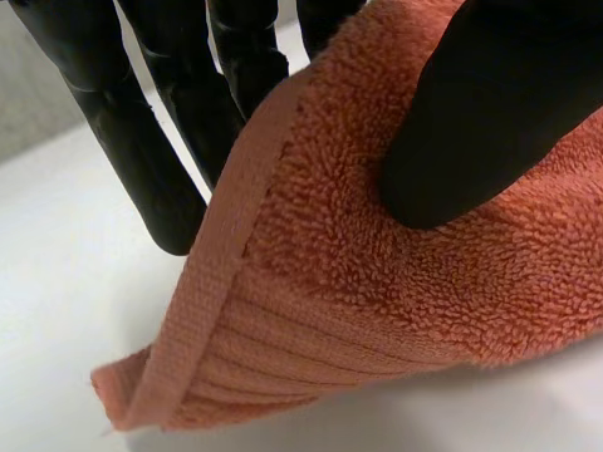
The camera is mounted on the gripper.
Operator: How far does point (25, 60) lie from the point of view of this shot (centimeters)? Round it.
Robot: 53 centimeters
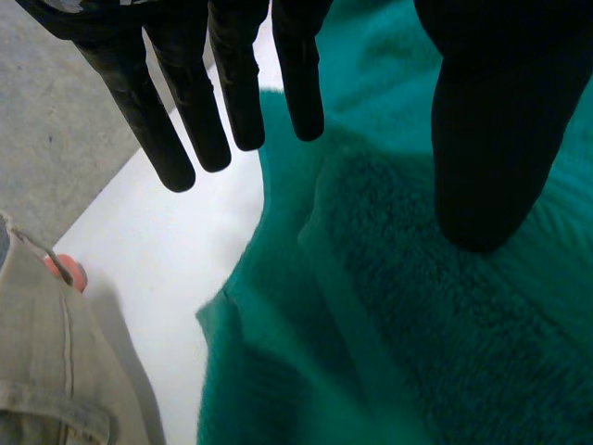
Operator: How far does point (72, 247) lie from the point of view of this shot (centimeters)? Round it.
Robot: 49 centimeters
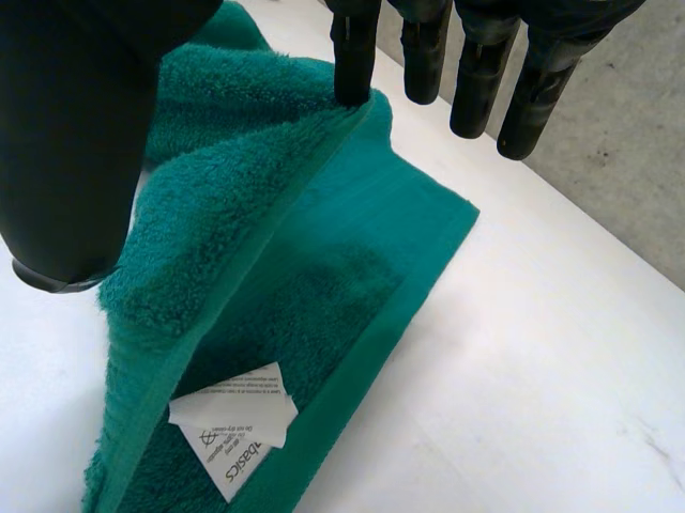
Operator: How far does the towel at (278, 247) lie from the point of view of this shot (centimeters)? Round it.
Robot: 26 centimeters
